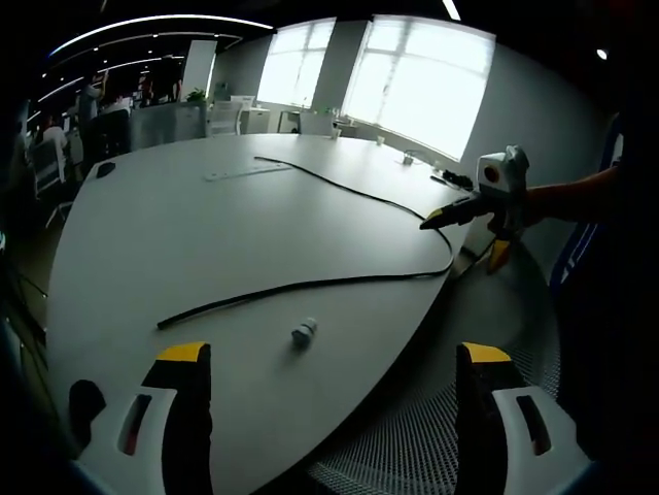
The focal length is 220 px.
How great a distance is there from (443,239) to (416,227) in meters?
0.086

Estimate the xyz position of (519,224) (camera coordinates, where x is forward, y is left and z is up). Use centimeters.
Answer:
(24.1, -28.5, 3.8)

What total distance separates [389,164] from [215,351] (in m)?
1.256

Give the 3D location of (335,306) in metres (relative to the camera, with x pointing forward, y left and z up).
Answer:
(0.288, -0.003, -0.078)

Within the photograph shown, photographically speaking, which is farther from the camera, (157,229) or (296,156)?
(296,156)

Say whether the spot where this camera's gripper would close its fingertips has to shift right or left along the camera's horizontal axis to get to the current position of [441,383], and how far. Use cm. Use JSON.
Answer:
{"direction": "right", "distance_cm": 11.8}

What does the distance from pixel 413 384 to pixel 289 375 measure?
14.7 cm

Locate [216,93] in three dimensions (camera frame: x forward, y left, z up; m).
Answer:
(4.353, 3.310, 4.432)

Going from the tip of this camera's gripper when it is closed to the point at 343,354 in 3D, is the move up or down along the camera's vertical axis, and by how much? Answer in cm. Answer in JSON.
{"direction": "down", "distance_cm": 6.3}

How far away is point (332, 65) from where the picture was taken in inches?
99.05

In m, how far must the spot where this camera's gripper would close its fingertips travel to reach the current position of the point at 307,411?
0.117

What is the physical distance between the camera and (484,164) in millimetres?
248

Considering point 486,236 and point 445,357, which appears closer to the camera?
point 445,357

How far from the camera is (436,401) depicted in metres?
0.162

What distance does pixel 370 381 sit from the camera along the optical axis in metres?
0.210

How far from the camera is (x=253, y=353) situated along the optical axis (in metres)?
0.205

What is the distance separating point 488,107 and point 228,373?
8.907ft

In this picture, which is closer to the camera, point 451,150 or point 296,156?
point 296,156

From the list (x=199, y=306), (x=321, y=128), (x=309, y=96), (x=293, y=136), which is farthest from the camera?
(x=309, y=96)

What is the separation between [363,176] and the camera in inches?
31.97

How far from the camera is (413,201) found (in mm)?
733

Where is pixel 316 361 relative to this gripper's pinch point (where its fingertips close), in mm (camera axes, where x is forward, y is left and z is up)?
(102, 22, -65)

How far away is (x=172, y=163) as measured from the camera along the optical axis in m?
0.553

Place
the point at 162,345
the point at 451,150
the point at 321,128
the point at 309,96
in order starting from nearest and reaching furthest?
the point at 162,345
the point at 321,128
the point at 451,150
the point at 309,96

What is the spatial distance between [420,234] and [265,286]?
41.3cm

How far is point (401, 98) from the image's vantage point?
7.139 ft

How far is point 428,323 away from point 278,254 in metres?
0.276
